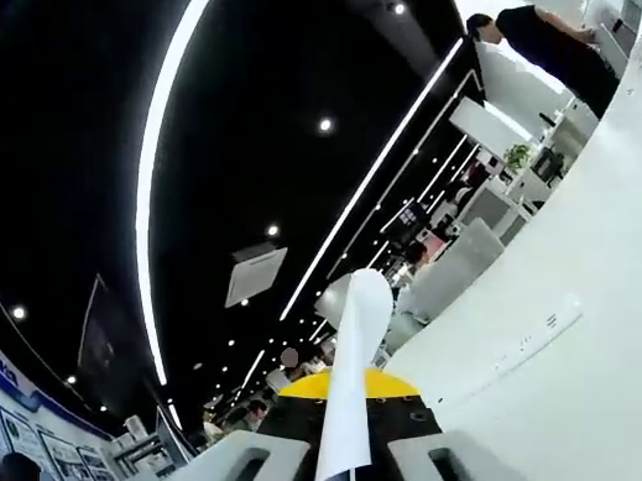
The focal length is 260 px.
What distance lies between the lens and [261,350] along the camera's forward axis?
19.309 feet

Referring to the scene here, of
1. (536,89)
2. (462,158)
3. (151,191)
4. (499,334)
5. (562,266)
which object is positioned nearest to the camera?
(562,266)

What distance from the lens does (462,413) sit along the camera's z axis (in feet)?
0.761

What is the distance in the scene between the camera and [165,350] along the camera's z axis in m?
3.567

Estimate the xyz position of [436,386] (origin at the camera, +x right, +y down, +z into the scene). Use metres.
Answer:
(0.200, 0.260, 0.378)

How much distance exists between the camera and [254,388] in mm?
5909

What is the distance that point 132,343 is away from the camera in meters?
2.854

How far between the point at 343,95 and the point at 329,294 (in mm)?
5149

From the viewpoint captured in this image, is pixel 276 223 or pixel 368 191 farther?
pixel 368 191

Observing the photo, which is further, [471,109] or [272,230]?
[471,109]

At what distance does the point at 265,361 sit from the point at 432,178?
6.102m

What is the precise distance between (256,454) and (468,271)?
993 millimetres

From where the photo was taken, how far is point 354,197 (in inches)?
174.53

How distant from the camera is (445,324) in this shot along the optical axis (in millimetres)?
704

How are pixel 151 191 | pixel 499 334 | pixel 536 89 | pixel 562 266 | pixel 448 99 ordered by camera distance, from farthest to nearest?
pixel 448 99 > pixel 536 89 > pixel 151 191 > pixel 499 334 > pixel 562 266

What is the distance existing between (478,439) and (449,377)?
0.216 metres

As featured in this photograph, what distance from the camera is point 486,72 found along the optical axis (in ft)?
11.996

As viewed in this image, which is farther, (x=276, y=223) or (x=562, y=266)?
(x=276, y=223)

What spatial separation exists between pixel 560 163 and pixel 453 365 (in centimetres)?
357.7

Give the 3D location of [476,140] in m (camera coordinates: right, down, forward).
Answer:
(3.123, -2.119, 4.370)

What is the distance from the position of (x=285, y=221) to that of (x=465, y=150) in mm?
4390

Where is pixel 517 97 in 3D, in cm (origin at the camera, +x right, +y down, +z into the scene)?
(381.9, -299.9, 352.1)

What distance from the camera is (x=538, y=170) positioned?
7.863 feet
